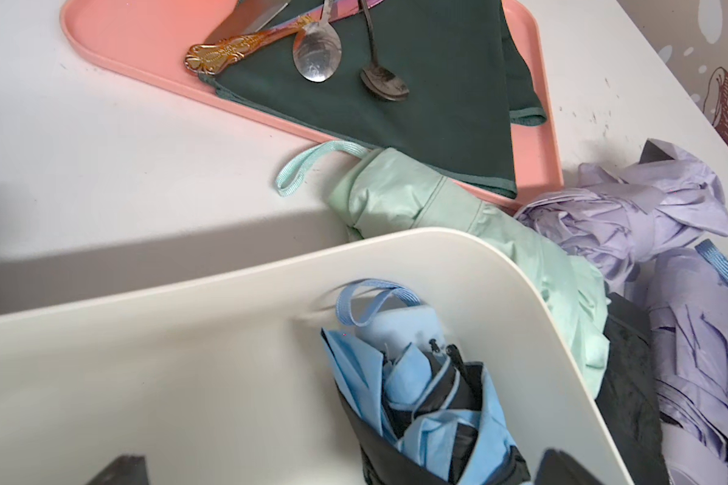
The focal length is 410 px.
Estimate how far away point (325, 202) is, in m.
0.274
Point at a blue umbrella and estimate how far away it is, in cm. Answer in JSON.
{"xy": [446, 473], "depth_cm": 15.5}
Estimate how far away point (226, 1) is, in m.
0.328
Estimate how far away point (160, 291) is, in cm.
14.2
